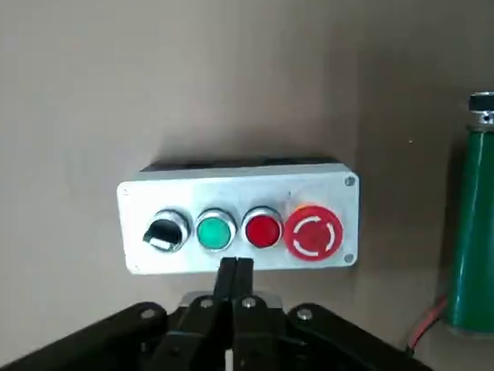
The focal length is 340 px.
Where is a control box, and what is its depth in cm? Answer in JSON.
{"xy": [284, 213], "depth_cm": 23.6}
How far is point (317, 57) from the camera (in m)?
0.280
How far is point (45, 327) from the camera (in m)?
0.334
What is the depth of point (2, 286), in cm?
32.6
